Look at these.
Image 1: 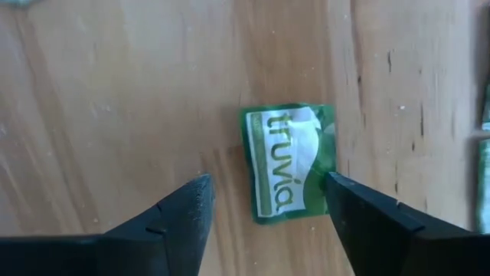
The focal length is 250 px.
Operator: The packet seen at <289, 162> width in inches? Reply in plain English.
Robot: Maybe 1.4 inches.
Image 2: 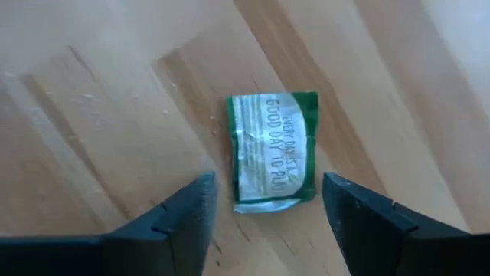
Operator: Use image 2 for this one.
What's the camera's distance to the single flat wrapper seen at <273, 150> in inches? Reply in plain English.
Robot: Roughly 4.3 inches.
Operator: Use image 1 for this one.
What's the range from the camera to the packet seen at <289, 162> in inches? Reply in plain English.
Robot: Its depth is about 3.9 inches.
